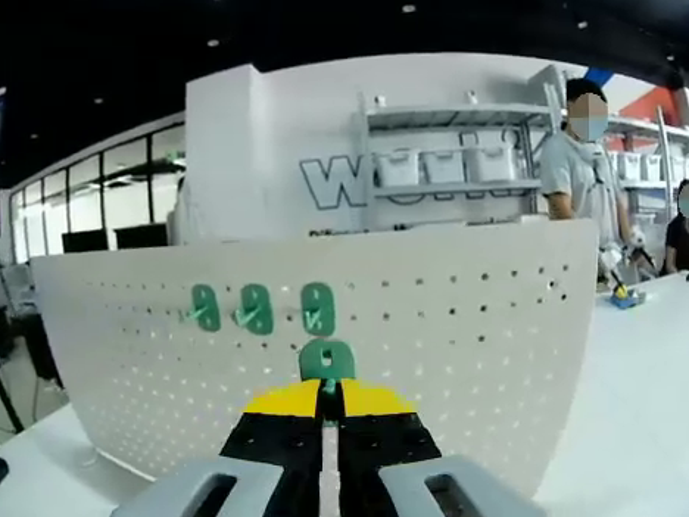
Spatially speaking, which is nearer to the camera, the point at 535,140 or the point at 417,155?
the point at 417,155

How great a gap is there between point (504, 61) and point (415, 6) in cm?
116.7

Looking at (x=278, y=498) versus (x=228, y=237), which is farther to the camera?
(x=228, y=237)

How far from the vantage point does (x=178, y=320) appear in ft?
0.875

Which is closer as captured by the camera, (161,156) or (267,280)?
(267,280)

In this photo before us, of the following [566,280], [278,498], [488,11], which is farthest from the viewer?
[488,11]

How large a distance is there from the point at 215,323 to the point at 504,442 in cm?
30.8

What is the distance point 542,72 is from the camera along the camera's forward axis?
193.2 cm

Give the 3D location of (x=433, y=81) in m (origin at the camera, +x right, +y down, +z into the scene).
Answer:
(0.826, -1.574, 2.410)

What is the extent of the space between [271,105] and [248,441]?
9.970ft

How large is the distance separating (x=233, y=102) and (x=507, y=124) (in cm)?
248.2

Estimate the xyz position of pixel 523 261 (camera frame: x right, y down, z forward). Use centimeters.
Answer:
(14.2, 0.5, 21.9)

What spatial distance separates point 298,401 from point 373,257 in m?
0.154

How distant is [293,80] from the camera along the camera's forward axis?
257.0 cm

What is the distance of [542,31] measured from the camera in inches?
69.64

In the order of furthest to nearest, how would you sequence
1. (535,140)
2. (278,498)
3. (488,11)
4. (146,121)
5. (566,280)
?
1. (146,121)
2. (535,140)
3. (488,11)
4. (566,280)
5. (278,498)

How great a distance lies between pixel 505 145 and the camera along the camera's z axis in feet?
5.949

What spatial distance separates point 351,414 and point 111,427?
486mm

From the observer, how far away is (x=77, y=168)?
3541 mm

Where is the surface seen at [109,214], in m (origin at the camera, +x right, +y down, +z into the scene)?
(-3.421, -0.583, 3.586)

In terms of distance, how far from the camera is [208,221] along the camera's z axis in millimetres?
2606

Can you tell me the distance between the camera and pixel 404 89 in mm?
2460

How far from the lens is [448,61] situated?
7.711ft
